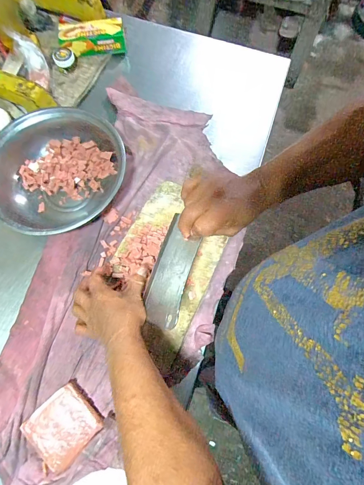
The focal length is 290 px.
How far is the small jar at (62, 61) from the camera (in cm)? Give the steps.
Endpoints: (52, 60), (77, 60)
Actual size ≈ 6.3 cm
Size in pixels = 77 - 52 = 25 px
Distance = focal length · actual size / size in pixels = 290 · 6.3 / 25 = 73.1 cm
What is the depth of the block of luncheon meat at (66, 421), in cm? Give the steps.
Endpoints: (36, 453), (91, 402)
Actual size ≈ 12.8 cm
Size in pixels = √((91 - 36)² + (453 - 402)²) = 75 px
Distance = focal length · actual size / size in pixels = 290 · 12.8 / 75 = 49.5 cm
